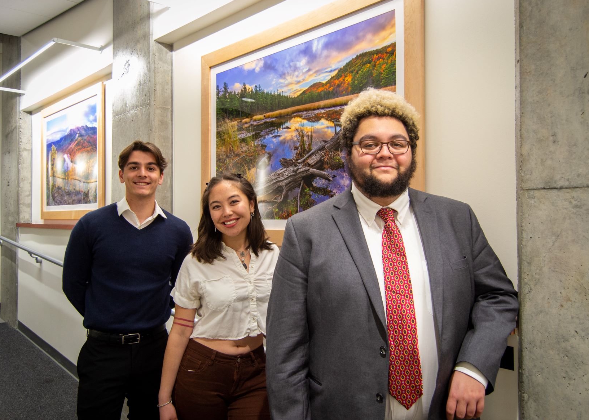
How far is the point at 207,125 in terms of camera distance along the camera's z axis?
2.98 meters

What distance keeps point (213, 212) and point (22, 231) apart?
5.34 meters

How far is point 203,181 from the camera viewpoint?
9.93ft

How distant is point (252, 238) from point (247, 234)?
0.04m

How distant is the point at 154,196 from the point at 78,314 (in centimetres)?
243

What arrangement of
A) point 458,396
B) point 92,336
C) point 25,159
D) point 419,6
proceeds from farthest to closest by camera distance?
point 25,159 → point 92,336 → point 419,6 → point 458,396

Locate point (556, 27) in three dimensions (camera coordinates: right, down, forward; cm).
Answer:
(86, -60, 136)

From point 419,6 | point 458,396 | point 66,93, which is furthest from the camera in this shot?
point 66,93

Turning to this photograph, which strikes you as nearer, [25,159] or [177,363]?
[177,363]

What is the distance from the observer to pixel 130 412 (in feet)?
7.89

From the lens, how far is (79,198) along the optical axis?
14.9ft

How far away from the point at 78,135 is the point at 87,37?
1.05 meters

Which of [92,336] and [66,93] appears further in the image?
[66,93]

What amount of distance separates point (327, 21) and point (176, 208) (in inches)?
74.5

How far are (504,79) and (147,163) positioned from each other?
1895 mm

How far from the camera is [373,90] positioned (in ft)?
5.30

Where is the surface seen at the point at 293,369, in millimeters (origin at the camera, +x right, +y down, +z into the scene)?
(-4, 560, 1441)

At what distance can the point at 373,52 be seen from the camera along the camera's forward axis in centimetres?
206

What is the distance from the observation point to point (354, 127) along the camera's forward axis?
157 cm

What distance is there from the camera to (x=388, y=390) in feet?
4.48

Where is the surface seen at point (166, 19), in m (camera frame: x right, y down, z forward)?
(-1.01, -1.50, 3.23)

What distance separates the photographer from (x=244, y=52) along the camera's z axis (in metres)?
2.72

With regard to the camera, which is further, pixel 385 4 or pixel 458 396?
pixel 385 4
